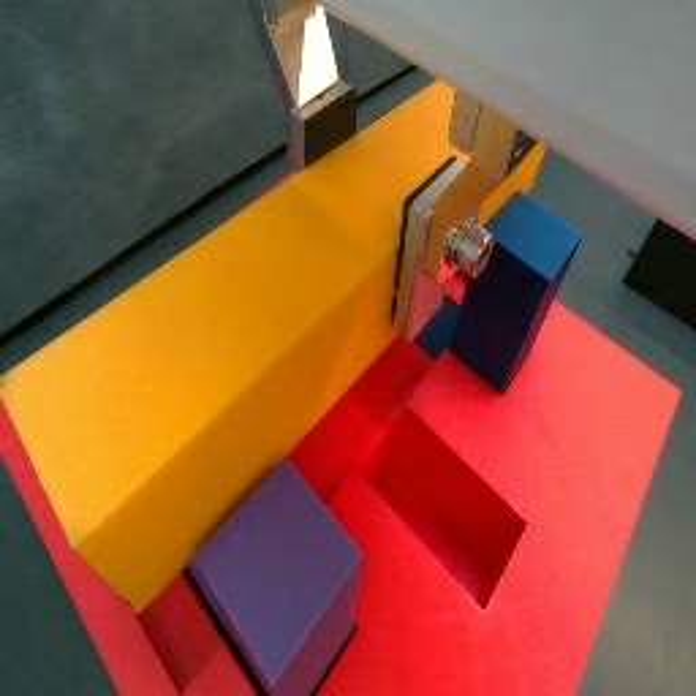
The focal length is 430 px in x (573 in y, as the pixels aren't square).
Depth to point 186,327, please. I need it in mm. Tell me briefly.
Looks like 99 mm.
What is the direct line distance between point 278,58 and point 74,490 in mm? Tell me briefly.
About 95 mm, straight-line.
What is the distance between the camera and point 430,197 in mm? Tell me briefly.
Maybe 108 mm.
